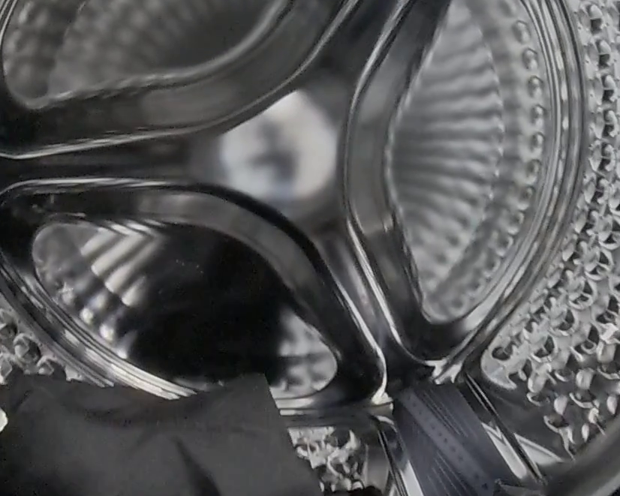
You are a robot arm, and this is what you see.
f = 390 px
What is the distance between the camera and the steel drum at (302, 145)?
~254 mm
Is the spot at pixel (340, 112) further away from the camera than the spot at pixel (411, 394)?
no
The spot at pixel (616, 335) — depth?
~225 mm
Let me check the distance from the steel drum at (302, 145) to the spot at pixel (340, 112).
~32 mm
